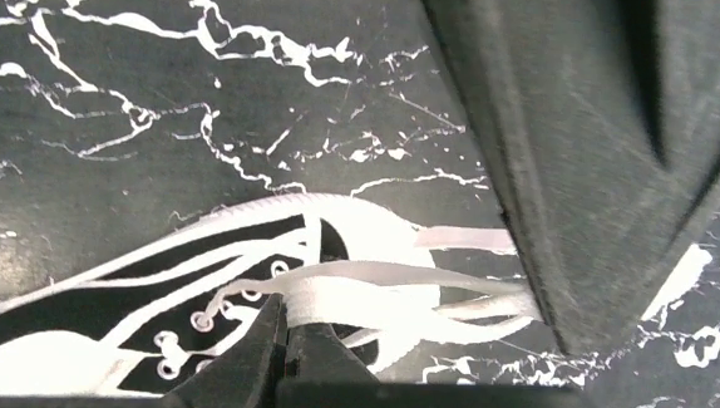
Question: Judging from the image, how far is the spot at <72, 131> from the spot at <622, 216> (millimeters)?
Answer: 240

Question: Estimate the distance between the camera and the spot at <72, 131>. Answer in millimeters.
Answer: 246

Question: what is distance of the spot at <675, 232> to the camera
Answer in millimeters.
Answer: 87

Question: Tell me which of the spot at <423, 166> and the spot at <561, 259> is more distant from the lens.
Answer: spot at <423, 166>

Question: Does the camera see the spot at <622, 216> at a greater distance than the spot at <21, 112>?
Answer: Nope

